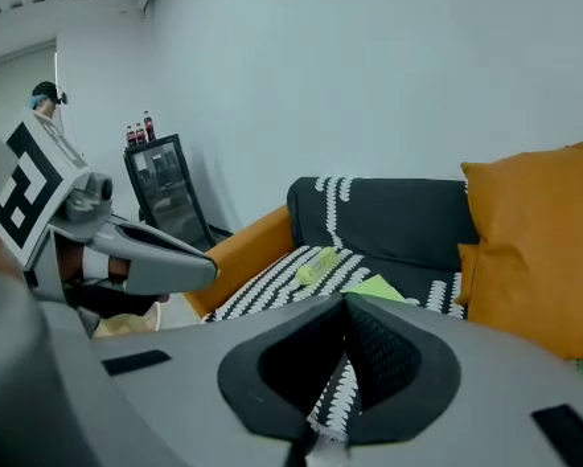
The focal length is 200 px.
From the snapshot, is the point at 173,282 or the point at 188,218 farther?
the point at 188,218

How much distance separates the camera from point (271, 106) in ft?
2.878

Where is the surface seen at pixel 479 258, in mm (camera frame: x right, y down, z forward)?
(443, 83, 355)

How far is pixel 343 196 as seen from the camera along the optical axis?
30.50 inches

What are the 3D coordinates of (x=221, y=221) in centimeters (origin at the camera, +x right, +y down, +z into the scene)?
(-66.8, -10.1, 194.9)

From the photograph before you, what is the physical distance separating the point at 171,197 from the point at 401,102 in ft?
4.879

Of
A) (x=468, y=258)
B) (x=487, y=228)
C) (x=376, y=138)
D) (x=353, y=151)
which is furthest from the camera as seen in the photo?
(x=353, y=151)

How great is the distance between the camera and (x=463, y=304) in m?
0.438

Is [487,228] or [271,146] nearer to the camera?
[487,228]

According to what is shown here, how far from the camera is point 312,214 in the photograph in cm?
90.3

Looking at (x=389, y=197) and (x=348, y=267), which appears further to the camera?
(x=348, y=267)

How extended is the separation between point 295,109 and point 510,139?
84.2cm

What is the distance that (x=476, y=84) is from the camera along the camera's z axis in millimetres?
306

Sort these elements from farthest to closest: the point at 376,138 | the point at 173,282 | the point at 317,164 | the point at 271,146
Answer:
1. the point at 271,146
2. the point at 317,164
3. the point at 376,138
4. the point at 173,282

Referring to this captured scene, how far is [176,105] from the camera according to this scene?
5.226 feet

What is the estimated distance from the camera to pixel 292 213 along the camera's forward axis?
962 millimetres

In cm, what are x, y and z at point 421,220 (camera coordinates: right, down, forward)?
(43.1, -3.3, 58.2)

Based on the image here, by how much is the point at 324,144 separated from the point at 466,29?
0.666 meters

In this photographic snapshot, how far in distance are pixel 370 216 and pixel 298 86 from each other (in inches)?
24.93

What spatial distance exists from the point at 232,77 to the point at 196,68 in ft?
1.650

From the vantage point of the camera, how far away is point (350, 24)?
44.7 cm

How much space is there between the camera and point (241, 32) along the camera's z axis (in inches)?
30.31

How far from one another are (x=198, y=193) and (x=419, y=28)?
2154 mm
